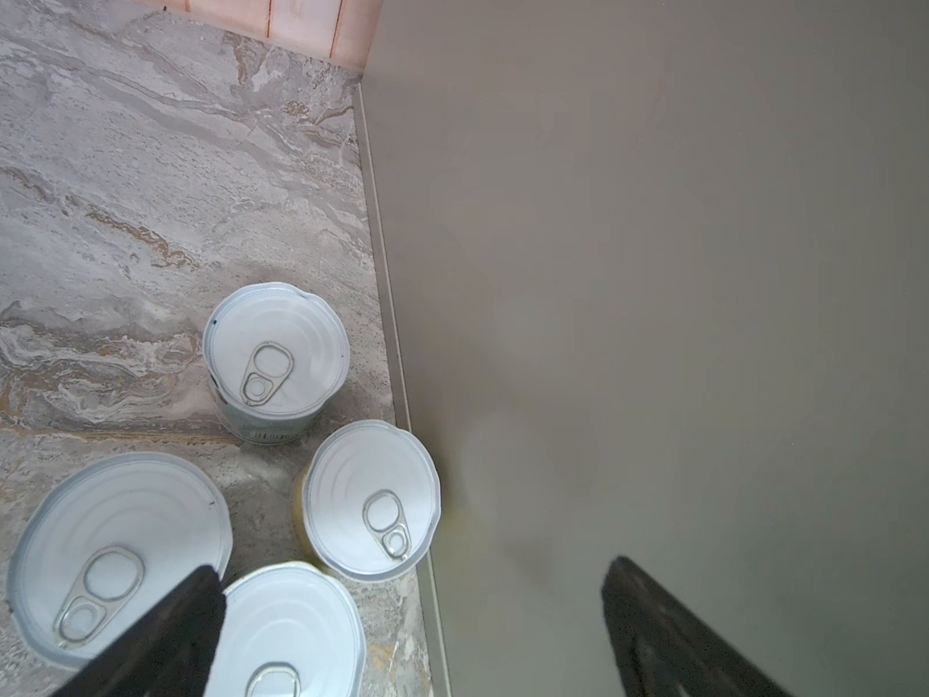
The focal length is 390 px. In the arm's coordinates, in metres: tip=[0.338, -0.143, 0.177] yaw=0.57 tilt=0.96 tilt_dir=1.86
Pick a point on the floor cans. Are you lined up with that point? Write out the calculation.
Floor cans: at (275, 356)
Going straight down, the gripper lands at: (323, 574)
Gap right in the picture ≈ -0.036 m
Gap up in the picture ≈ 0.096 m
Picture right, in the arm's axes = (cos(yaw), sin(yaw)) = (cos(0.57), sin(0.57)) = (0.842, 0.540)
Picture up, in the arm's axes = (-sin(yaw), cos(yaw)) = (-0.540, 0.842)
Move = gap right · picture right + gap up · picture up = -0.036 · (0.842, 0.540) + 0.096 · (-0.540, 0.842) = (-0.082, 0.061) m
Goal = tip + move = (0.338, -0.143) + (-0.082, 0.061) = (0.256, -0.082) m
Distance to move = √((-0.082)² + 0.061²) = 0.102 m
Lined up (within 0.02 m)? 0.102 ≥ 0.02, so no
